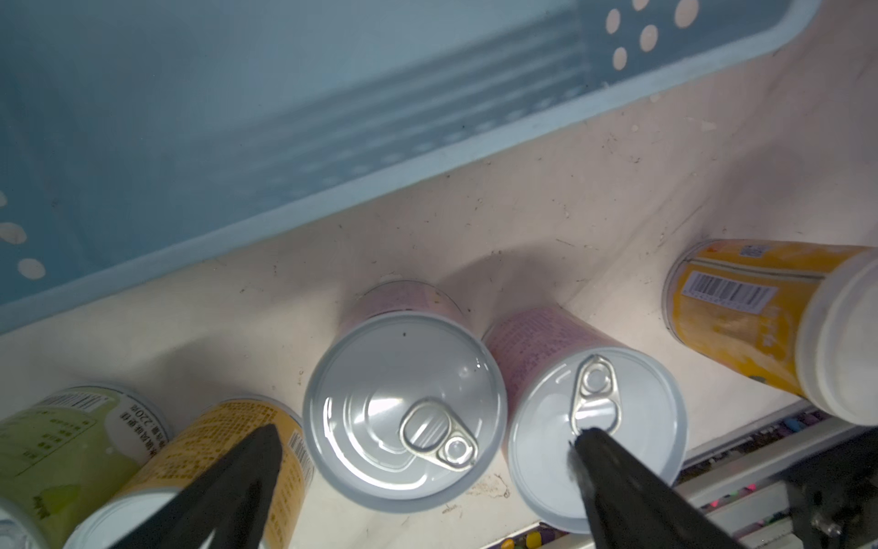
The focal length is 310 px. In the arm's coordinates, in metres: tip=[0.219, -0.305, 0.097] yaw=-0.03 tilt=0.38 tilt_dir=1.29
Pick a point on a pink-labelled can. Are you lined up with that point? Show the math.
Pink-labelled can: pixel (580, 382)
Where the gripper would land: (426, 409)
Offset right in the picture ≈ 0.060 m
Offset up in the picture ≈ 0.008 m
Picture right, in the arm's axes = (cos(yaw), sin(yaw)) = (cos(-0.03), sin(-0.03)) = (1.000, -0.030)
Picture up, in the arm's axes = (-sin(yaw), cos(yaw)) = (0.030, 1.000)
Move = offset right × picture right + offset up × picture up = 0.060 × (1.000, -0.030) + 0.008 × (0.030, 1.000) = (0.060, 0.006) m
Goal = tip + move = (0.219, -0.305) + (0.060, 0.006) = (0.279, -0.299) m
Length of the move = √(0.060² + 0.006²) = 0.060 m
Lined up (within 0.02 m)? 0.060 ≥ 0.02, so no
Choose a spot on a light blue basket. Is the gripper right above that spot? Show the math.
Light blue basket: pixel (199, 124)
Where the gripper would land: (426, 409)
Offset right in the picture ≈ -0.103 m
Offset up in the picture ≈ 0.111 m
Picture right, in the arm's axes = (cos(yaw), sin(yaw)) = (cos(-0.03), sin(-0.03)) = (1.000, -0.030)
Picture up, in the arm's axes = (-sin(yaw), cos(yaw)) = (0.030, 1.000)
Move = offset right × picture right + offset up × picture up = -0.103 × (1.000, -0.030) + 0.111 × (0.030, 1.000) = (-0.100, 0.114) m
Goal = tip + move = (0.219, -0.305) + (-0.100, 0.114) = (0.119, -0.191) m
Length of the move = √((-0.100)² + 0.114²) = 0.152 m
Lined up (within 0.02 m)? 0.152 ≥ 0.02, so no
